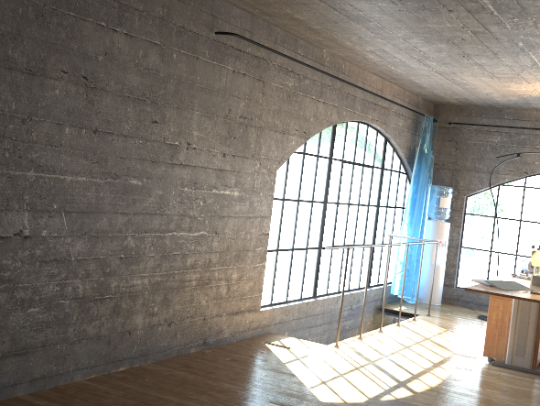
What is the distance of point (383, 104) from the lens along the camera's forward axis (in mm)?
8850

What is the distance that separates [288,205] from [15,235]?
2858cm

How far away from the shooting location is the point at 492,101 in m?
9.61

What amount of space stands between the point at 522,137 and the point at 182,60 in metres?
6.03

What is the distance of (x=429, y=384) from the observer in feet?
19.2

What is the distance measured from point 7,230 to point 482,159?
293 inches

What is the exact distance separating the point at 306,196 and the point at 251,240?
2603 centimetres

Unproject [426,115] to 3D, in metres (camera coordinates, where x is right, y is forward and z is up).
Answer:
(1.88, 9.81, 1.05)

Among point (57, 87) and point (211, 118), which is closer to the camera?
point (57, 87)

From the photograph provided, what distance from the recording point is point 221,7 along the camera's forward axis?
5.64 metres

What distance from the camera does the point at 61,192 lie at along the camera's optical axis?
4.38m

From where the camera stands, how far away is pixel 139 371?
5.11 metres

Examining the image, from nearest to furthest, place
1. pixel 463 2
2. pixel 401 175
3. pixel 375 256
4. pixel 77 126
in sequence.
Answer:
pixel 77 126
pixel 463 2
pixel 375 256
pixel 401 175

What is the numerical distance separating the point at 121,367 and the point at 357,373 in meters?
1.76

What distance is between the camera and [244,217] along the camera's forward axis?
6.32m

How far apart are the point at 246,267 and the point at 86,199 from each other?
212cm

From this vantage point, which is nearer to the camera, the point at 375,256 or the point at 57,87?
the point at 57,87

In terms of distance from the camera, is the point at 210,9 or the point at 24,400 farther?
the point at 210,9

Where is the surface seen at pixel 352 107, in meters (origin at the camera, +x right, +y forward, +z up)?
(0.82, 8.06, 0.95)

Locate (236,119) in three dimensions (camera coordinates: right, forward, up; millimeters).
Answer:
(-251, 6014, 623)

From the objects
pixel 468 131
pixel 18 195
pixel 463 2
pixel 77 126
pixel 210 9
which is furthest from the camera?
pixel 468 131

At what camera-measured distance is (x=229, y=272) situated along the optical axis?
20.3 feet

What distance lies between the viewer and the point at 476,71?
7.58 meters
